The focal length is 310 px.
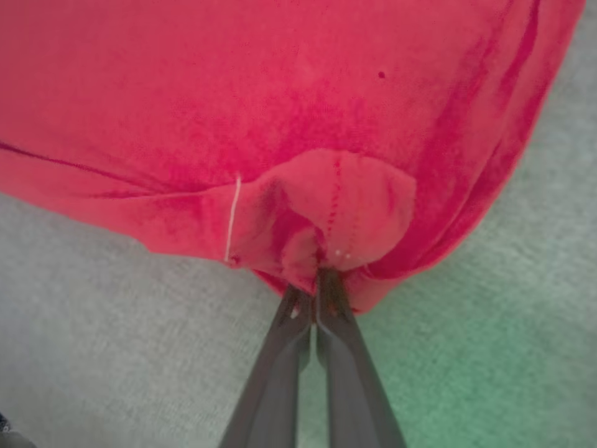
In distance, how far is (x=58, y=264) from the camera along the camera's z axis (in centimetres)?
12.6

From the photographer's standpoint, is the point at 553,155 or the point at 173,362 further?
the point at 173,362

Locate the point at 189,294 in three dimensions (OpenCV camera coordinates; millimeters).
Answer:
(-40, 26, 114)

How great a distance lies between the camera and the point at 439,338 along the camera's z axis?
9.5 centimetres

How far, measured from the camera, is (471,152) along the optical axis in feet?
0.288

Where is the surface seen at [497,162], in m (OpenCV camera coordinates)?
(0.059, -0.018, 0.087)

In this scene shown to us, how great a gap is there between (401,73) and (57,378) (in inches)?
7.17

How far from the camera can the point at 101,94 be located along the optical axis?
0.396 feet

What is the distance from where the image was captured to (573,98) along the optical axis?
0.087 m

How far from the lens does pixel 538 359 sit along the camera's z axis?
89mm

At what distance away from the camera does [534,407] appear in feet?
0.295

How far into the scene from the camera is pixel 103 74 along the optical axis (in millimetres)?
121

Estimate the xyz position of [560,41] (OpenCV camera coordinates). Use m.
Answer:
(0.078, -0.054, 0.084)

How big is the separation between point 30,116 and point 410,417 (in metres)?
0.189

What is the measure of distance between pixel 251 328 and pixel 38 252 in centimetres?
9.7

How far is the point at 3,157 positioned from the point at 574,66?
217 millimetres

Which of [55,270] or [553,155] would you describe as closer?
[553,155]

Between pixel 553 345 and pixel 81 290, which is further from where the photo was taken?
pixel 81 290

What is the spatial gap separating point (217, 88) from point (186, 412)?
122mm

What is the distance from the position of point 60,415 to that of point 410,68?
19.8 centimetres

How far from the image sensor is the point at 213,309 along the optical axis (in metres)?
0.112
